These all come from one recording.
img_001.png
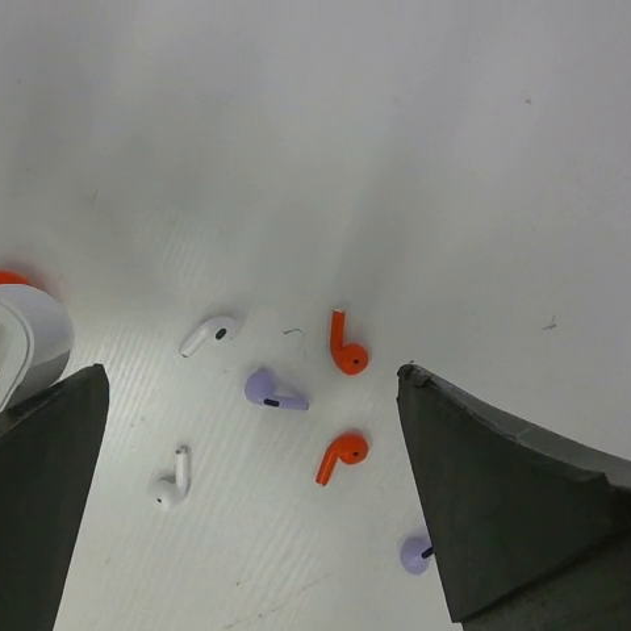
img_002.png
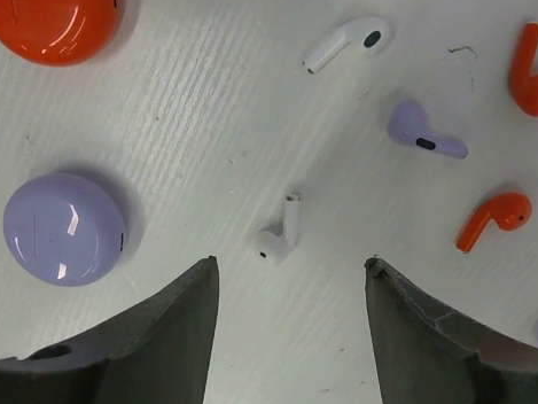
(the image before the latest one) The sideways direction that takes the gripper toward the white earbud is left.
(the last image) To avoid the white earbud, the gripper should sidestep left.
